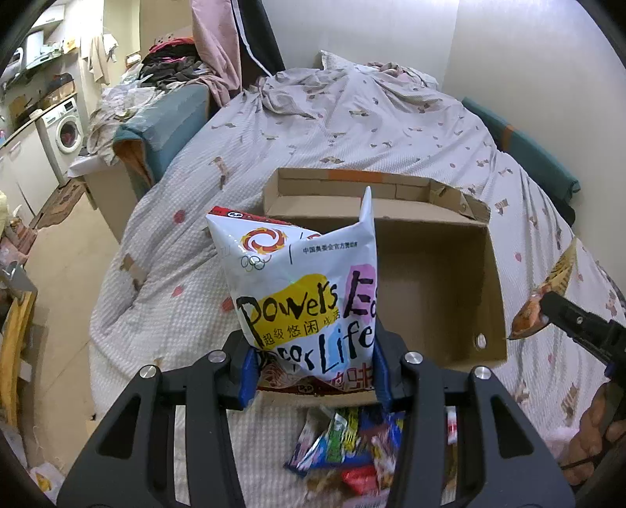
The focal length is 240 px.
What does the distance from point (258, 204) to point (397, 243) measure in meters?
0.233

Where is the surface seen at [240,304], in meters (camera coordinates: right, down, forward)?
(-0.025, 0.018, 0.079)

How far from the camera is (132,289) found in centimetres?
29.7

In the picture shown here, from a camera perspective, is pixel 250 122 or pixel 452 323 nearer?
pixel 452 323

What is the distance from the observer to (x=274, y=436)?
0.205 metres

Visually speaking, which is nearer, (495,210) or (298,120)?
(495,210)

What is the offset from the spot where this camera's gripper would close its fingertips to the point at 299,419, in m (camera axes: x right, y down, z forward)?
(-0.017, 0.155, 0.092)

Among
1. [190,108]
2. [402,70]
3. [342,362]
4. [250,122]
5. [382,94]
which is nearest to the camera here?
[342,362]

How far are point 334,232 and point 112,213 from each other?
0.883 m

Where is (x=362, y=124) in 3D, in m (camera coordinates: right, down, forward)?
(0.173, -0.459, 0.784)

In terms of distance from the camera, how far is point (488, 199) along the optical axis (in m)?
0.512

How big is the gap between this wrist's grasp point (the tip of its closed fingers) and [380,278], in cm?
21.2

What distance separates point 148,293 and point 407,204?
41.7 cm

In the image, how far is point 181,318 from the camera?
0.283 metres

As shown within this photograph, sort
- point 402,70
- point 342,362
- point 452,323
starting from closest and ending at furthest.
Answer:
point 342,362 → point 452,323 → point 402,70

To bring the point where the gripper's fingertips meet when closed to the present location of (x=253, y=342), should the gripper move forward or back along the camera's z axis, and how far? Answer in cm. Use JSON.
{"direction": "back", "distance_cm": 5.0}

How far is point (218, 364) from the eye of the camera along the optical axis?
2.76 inches

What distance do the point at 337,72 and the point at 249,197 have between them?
98.8 centimetres

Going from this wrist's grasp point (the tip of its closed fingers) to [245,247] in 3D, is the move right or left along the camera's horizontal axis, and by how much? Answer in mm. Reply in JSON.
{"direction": "left", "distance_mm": 23}

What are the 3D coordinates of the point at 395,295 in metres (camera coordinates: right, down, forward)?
(0.111, 0.062, 0.314)

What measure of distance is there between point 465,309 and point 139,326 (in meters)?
0.480

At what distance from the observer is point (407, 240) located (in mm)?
293

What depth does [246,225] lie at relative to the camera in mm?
87

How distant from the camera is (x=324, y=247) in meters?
0.078

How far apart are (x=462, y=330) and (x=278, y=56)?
1.337 m

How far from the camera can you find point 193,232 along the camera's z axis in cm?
35.3
